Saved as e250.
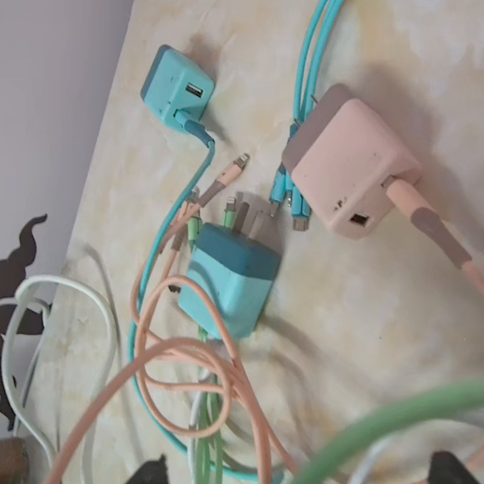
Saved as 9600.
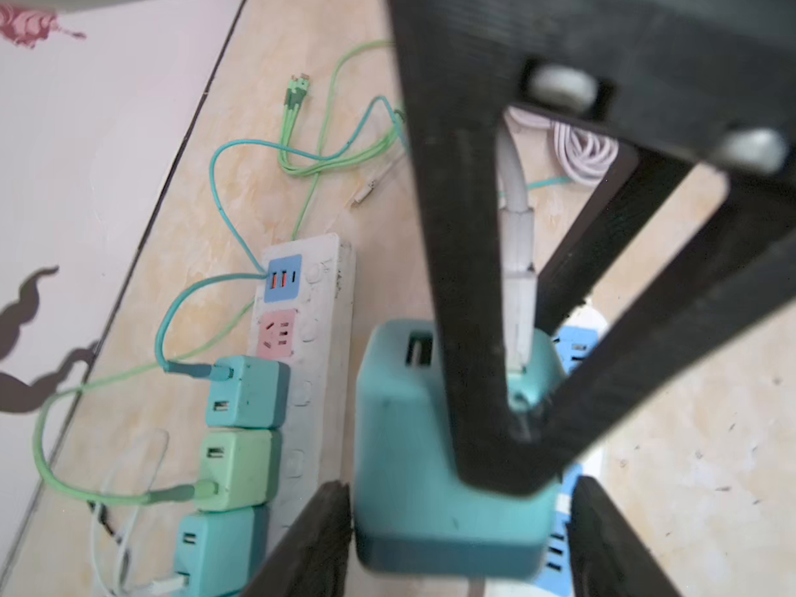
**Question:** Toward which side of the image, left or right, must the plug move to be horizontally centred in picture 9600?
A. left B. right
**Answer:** B

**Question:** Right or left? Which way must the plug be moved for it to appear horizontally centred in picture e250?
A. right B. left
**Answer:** B

